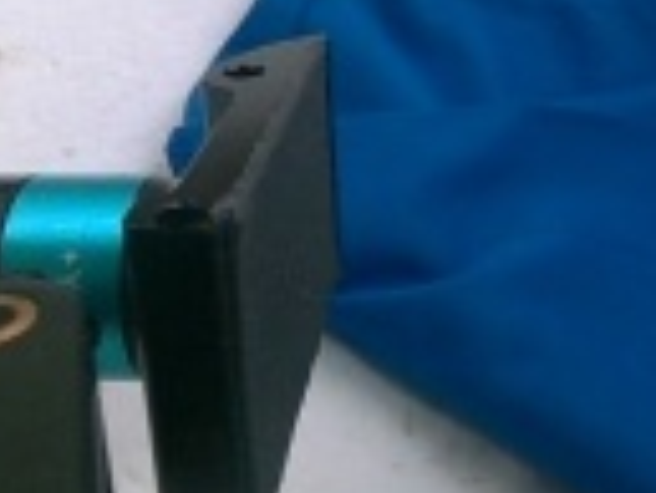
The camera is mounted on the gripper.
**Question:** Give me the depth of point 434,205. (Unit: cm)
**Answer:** Approx. 16.8 cm

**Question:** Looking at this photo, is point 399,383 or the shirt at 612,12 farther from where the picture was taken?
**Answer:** The shirt at 612,12

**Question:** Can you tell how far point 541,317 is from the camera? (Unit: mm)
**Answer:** Approx. 159 mm

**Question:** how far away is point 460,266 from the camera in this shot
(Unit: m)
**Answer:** Approx. 0.163 m

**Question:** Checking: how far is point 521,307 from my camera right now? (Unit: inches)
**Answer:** Approx. 6.3 in

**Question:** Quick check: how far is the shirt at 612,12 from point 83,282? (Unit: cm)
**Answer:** Approx. 15.9 cm

